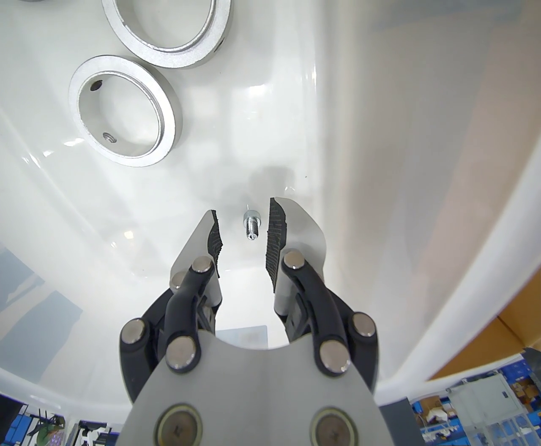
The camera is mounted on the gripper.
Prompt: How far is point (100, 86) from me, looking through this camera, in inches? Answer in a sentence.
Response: Its depth is about 3.8 in.

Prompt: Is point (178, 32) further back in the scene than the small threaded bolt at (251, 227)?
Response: Nope

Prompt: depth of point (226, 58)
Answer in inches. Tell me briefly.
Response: Approximately 3.6 in.

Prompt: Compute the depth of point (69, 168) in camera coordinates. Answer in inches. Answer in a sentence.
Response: That's 4.8 in.

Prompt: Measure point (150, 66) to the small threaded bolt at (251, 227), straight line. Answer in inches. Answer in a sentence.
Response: The distance is about 4.0 in.

